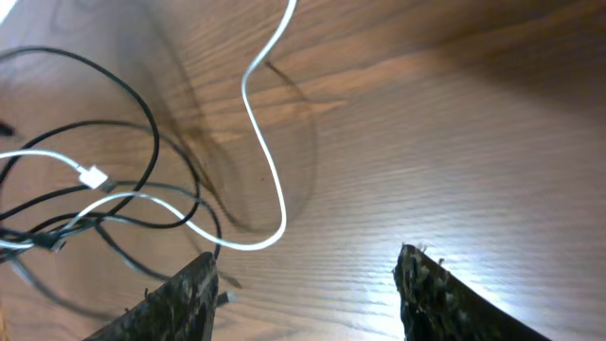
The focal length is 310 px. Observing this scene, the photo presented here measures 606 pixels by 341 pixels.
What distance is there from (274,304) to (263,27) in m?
0.244

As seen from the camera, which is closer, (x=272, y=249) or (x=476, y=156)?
(x=476, y=156)

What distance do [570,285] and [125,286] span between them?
0.470 meters

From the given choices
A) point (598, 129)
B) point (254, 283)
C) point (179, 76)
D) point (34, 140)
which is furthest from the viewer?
point (34, 140)

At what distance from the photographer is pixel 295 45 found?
24.4cm

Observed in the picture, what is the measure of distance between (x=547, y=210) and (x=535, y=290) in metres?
0.047

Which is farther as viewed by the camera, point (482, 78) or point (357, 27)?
point (357, 27)

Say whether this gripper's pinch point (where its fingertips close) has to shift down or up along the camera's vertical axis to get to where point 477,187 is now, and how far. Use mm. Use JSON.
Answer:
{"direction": "up", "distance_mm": 24}

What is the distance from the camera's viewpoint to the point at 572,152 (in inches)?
6.36

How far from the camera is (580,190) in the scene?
0.528 ft

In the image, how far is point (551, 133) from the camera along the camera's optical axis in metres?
0.165

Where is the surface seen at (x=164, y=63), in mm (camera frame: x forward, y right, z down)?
(331, -147, -114)

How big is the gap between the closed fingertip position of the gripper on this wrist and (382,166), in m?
0.139

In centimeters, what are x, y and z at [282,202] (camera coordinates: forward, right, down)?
(26.4, -1.5, 2.8)

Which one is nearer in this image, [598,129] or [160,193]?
[598,129]

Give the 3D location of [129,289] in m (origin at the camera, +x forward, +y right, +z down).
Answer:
(0.411, -0.230, 0.162)

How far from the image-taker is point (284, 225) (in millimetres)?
266

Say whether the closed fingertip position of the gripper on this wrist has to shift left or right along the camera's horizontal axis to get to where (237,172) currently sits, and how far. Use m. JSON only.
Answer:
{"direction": "left", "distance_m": 0.059}

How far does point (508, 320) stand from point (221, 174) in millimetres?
271

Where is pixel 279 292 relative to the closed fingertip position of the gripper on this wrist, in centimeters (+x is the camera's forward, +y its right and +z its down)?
(18.0, -1.8, 7.5)

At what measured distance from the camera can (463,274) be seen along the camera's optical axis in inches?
7.66

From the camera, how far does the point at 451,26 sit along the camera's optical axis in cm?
18.6

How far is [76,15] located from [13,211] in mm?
451

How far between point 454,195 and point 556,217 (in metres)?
0.052

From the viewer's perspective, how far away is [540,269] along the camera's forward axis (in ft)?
0.569

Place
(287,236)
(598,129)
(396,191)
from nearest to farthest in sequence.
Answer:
(598,129) < (396,191) < (287,236)

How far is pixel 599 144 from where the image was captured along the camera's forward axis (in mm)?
156
